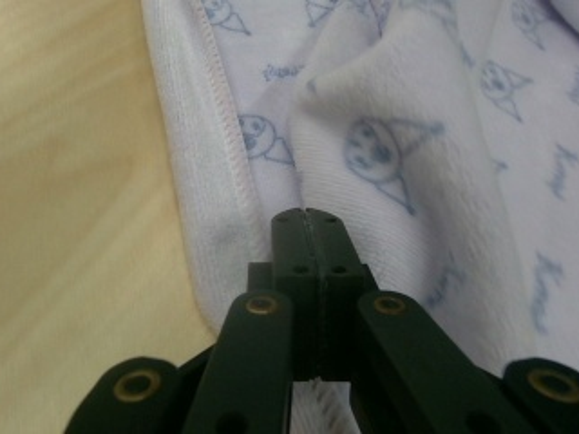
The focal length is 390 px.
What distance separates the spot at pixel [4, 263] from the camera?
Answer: Roughly 10.0 centimetres.
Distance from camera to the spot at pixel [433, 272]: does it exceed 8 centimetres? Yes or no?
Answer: Yes.
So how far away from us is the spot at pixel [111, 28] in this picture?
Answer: Roughly 14.2 centimetres.
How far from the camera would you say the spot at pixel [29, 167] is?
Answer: Roughly 11.2 centimetres.
